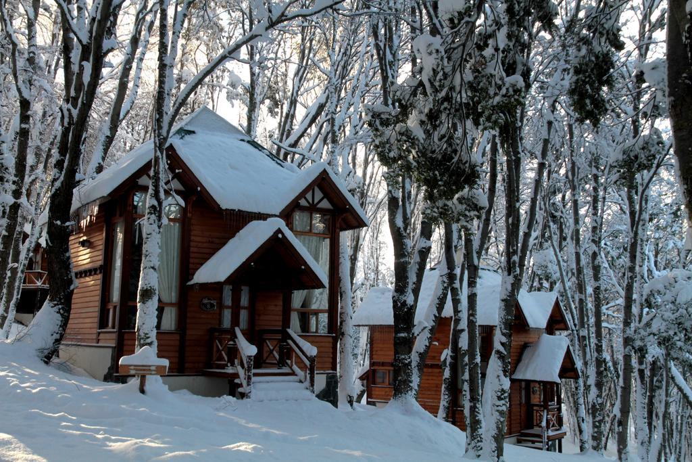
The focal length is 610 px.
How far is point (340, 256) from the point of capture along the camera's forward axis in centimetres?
1689

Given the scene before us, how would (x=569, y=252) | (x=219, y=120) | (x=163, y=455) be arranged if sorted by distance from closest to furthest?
(x=163, y=455)
(x=219, y=120)
(x=569, y=252)

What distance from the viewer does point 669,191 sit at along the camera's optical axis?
83.6ft

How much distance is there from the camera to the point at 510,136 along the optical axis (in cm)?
1087

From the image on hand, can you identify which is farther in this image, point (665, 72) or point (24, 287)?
point (24, 287)

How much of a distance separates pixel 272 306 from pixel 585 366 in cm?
1103

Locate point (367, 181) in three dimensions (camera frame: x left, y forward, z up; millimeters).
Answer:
(-981, 27109, 2202)

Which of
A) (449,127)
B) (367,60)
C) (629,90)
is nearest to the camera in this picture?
(449,127)

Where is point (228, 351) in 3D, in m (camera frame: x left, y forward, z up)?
(2.66, 13.77, -2.73)

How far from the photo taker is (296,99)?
2188cm

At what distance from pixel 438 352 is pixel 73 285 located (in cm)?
1285

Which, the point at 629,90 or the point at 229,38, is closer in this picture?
the point at 629,90

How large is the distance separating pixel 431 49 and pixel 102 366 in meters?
10.2

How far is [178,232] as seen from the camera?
14.6 m

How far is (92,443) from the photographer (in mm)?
7320

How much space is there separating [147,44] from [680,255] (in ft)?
73.6

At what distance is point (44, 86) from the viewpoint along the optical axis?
1540cm

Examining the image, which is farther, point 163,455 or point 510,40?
point 510,40

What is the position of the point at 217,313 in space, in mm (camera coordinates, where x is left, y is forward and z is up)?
(3117, 14703, -1996)

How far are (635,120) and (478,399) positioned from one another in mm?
6799

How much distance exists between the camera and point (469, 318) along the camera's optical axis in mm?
11812

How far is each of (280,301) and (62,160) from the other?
610cm

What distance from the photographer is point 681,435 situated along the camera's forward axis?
29.0 m
